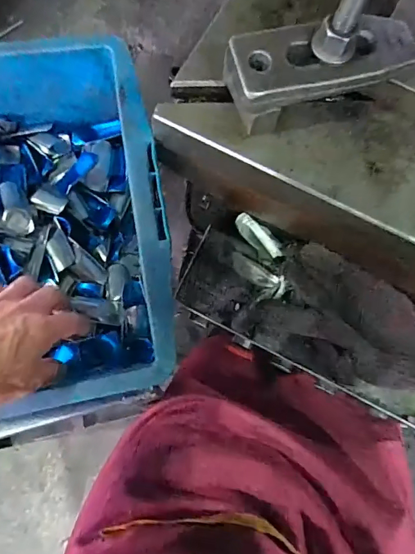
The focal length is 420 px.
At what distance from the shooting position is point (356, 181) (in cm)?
36.9

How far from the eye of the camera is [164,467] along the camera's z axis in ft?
1.619

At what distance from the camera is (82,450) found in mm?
1109

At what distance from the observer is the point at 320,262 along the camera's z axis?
45.8 cm

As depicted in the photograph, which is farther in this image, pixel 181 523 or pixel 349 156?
pixel 181 523

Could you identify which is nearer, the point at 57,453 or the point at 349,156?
the point at 349,156

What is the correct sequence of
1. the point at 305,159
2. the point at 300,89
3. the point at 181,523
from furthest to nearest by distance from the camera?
the point at 181,523 → the point at 305,159 → the point at 300,89

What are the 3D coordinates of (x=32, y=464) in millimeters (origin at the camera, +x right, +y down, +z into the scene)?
(-435, 462, 1077)

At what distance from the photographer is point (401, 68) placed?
1.116 ft

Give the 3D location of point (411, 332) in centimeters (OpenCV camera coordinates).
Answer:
(21.8, 5.8, 46.0)

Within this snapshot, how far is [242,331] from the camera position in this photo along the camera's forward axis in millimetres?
487

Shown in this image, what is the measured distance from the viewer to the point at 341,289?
0.461 m

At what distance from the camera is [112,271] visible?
0.498 m

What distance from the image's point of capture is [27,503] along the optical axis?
105.9 cm

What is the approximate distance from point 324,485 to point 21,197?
0.489 metres

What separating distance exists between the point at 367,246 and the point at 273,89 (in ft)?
0.697

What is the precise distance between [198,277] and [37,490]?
34.72 inches

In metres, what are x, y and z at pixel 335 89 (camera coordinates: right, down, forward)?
(0.103, -0.152, 0.335)

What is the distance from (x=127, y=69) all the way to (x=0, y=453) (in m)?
1.011

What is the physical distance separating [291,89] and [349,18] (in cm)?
6.2

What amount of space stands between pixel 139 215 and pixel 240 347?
0.243m

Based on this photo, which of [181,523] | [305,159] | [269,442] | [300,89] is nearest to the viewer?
[300,89]

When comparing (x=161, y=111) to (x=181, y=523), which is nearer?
(x=161, y=111)
